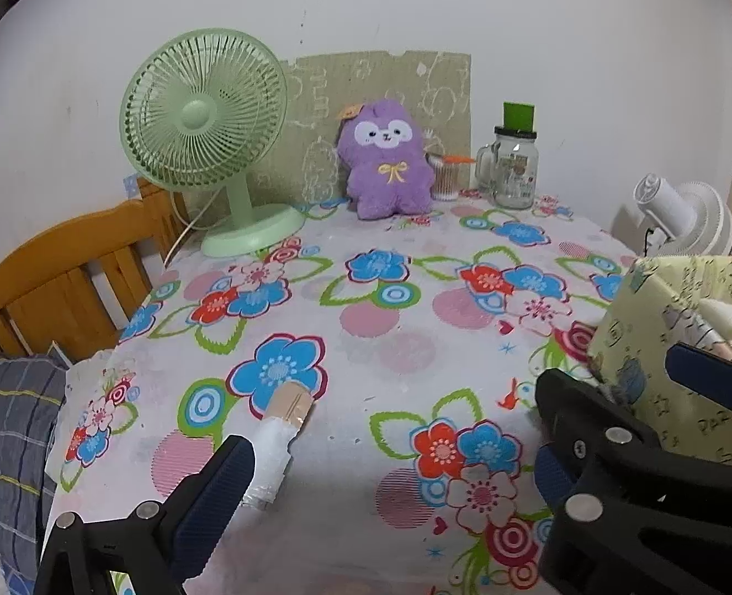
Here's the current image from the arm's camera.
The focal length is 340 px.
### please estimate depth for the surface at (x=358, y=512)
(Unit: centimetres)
Roughly 16.0cm from the viewpoint.

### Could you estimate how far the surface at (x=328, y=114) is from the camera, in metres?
0.545m, roughly.

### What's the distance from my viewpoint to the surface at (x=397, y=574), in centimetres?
12.7cm or so.

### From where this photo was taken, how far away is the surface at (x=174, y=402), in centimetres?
About 24.1cm from the camera.

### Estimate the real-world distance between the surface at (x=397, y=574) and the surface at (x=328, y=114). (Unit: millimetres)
About 631mm.

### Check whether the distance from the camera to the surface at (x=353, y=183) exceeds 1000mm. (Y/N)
N

